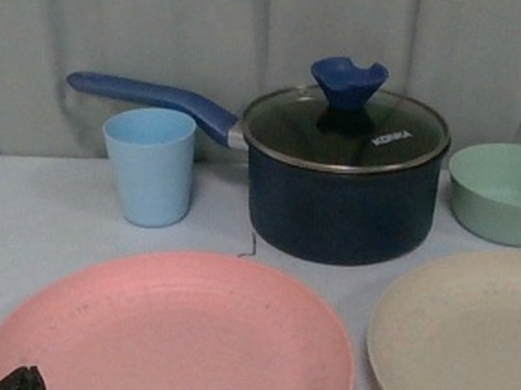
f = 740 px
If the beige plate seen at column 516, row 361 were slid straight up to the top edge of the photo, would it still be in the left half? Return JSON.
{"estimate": "no"}

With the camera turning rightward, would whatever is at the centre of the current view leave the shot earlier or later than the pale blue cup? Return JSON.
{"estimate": "later"}

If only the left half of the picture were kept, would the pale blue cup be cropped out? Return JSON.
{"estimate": "no"}

